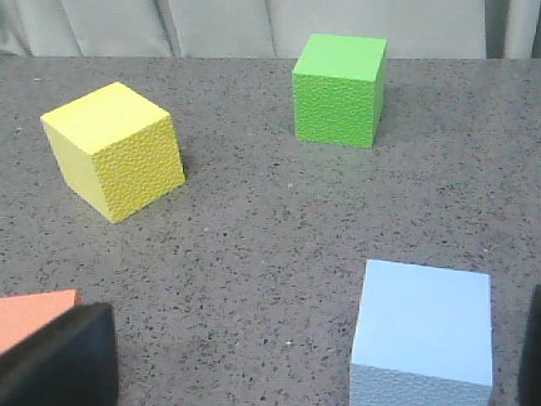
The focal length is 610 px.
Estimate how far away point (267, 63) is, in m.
0.573
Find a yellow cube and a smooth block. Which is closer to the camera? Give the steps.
Yellow cube: at (113, 140), depth ~ 38.6 cm
Smooth block: at (422, 375), depth ~ 25.9 cm
Comparison: 25.9 < 38.6
Closer to the camera: smooth block
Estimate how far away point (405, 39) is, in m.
0.565
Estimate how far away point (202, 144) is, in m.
0.483
